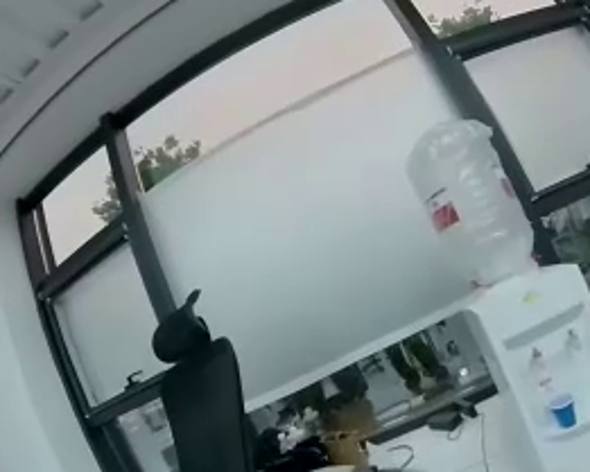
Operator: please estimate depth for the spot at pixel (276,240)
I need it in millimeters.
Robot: 1650 mm
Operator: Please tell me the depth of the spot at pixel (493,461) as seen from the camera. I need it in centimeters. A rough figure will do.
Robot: 89 cm
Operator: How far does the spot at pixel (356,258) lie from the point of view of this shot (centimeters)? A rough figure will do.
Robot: 152 cm
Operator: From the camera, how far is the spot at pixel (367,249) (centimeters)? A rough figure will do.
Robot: 151 cm
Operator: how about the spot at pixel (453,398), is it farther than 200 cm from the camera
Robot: Nope
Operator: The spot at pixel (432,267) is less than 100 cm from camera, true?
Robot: Nope
